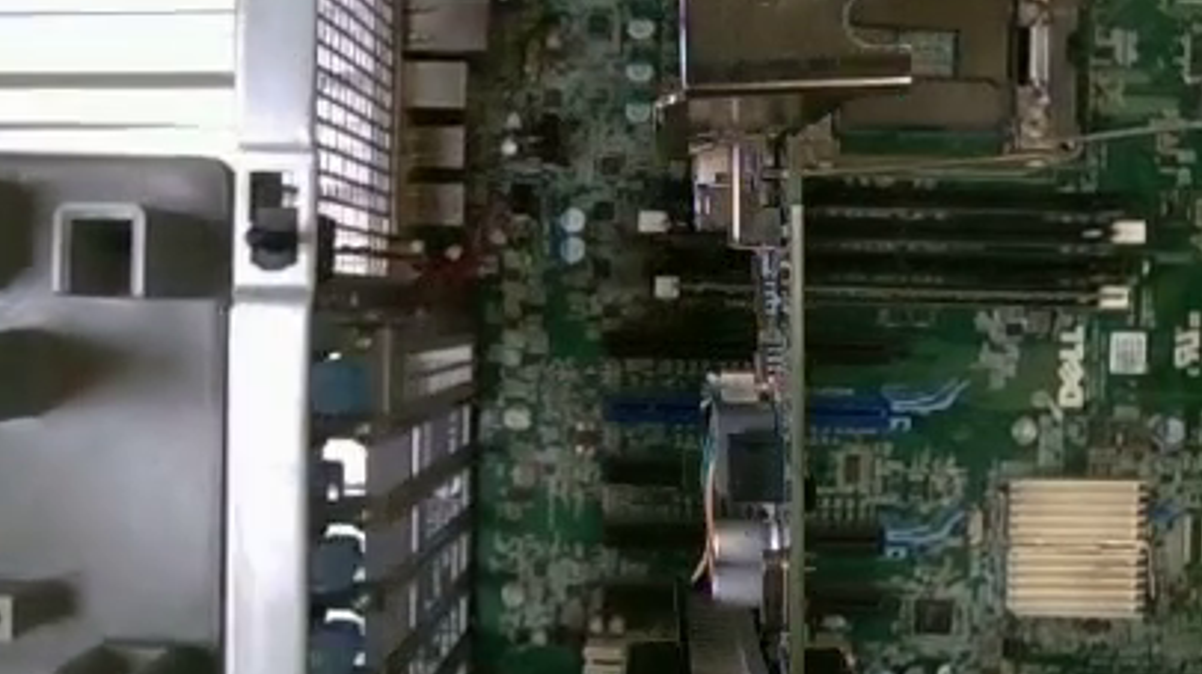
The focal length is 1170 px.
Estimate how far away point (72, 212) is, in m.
0.371
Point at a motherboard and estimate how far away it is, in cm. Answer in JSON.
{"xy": [1081, 307], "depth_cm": 37.1}
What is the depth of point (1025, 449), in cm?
37.6
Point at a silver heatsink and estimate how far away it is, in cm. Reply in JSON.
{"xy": [1075, 529], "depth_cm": 37.0}
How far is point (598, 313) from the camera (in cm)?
38.1
